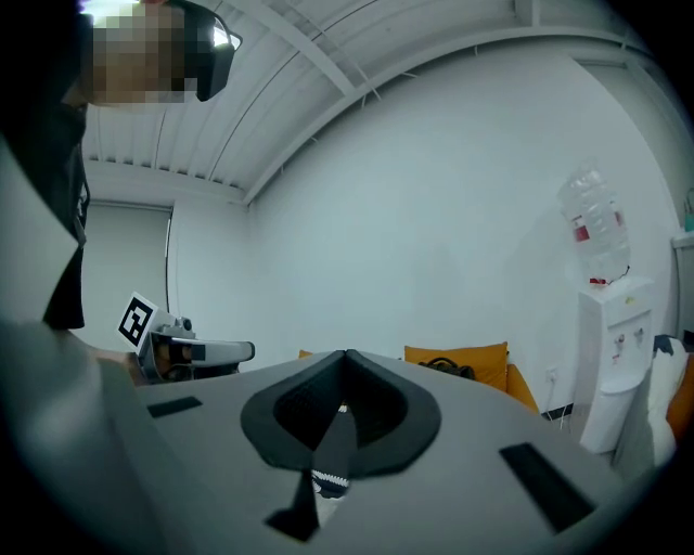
Q: For the spot at pixel x=376, y=221 and the spot at pixel x=475, y=352, whose distance to the camera is larger?
A) the spot at pixel x=475, y=352
B) the spot at pixel x=376, y=221
A: B) the spot at pixel x=376, y=221
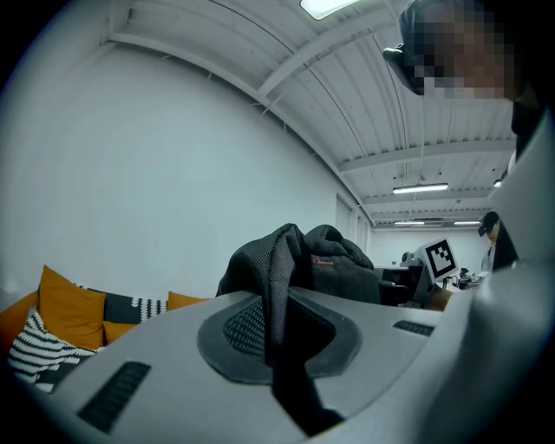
Q: For the spot at pixel x=279, y=109 and the spot at pixel x=373, y=244, whose distance to the camera is larger?
A) the spot at pixel x=279, y=109
B) the spot at pixel x=373, y=244
A: B) the spot at pixel x=373, y=244
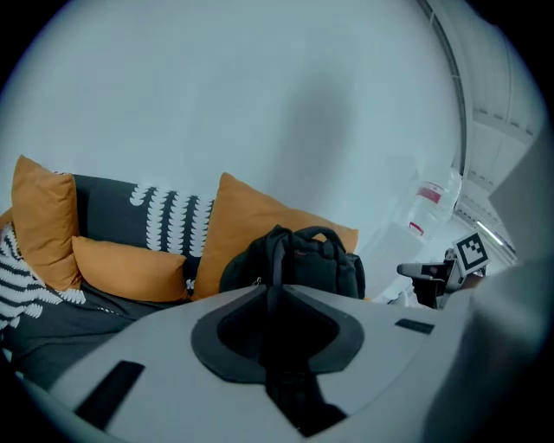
Q: For the spot at pixel x=286, y=146 and the spot at pixel x=396, y=238, whose distance to the camera is larger?
A) the spot at pixel x=396, y=238
B) the spot at pixel x=286, y=146
A: A) the spot at pixel x=396, y=238
